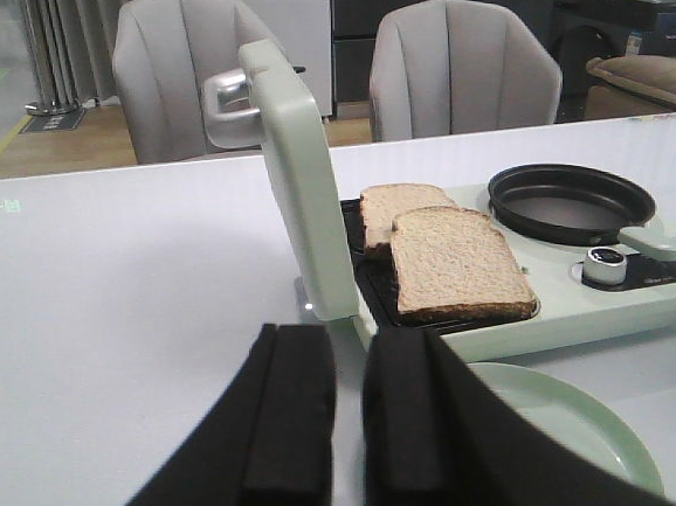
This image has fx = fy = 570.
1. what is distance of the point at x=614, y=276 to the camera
48cm
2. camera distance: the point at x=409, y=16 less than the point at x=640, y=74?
Yep
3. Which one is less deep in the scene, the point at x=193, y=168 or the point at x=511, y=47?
The point at x=193, y=168
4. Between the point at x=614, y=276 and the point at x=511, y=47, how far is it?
108cm
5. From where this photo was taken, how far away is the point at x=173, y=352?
52cm
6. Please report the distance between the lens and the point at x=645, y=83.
168cm
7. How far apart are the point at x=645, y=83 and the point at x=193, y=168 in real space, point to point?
143cm
